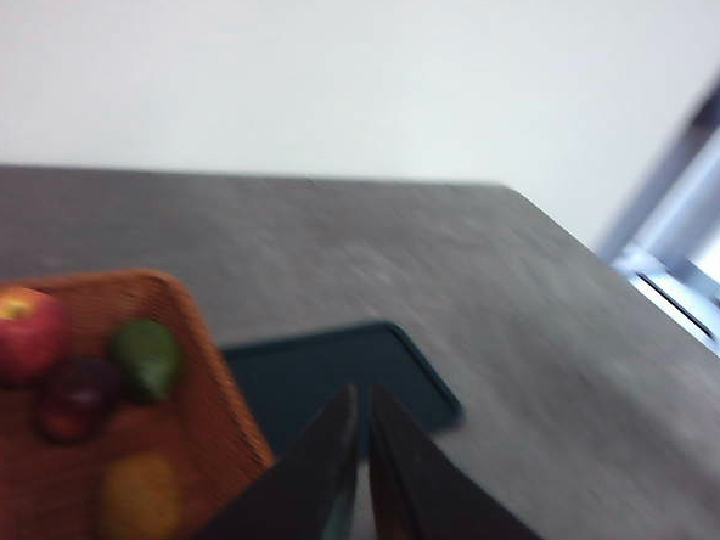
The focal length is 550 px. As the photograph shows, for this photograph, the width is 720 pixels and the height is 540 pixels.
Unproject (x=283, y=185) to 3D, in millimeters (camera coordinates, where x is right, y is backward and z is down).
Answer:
(-124, -898, -138)

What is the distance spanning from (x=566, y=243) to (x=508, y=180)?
236 millimetres

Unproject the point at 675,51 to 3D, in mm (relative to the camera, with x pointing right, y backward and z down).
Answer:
(724, -1266, -502)

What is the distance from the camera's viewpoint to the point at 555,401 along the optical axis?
0.697m

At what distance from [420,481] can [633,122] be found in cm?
152.5

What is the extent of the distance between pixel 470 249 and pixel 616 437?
381 mm

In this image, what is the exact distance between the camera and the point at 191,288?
627 millimetres

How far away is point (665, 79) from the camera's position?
1.327 metres

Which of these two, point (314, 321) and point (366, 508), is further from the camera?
point (314, 321)

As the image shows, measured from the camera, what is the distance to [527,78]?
3.510 feet

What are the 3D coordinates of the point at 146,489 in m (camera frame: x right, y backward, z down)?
(-0.144, -0.375, 0.148)

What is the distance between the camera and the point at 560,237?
3.705 ft

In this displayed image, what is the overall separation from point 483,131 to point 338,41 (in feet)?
1.384

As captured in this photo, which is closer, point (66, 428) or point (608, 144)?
point (66, 428)

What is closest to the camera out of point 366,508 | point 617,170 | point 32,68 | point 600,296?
point 366,508

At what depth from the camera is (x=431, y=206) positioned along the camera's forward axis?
1.040 metres

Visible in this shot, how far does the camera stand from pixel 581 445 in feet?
2.132

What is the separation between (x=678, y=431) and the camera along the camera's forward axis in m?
0.741

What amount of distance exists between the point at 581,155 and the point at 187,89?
1.001 m

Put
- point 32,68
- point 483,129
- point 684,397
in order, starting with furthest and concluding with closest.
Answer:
point 483,129, point 684,397, point 32,68

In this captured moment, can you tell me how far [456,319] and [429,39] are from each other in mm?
453

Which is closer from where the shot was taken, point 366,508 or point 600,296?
point 366,508

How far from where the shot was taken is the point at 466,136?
109.8 cm
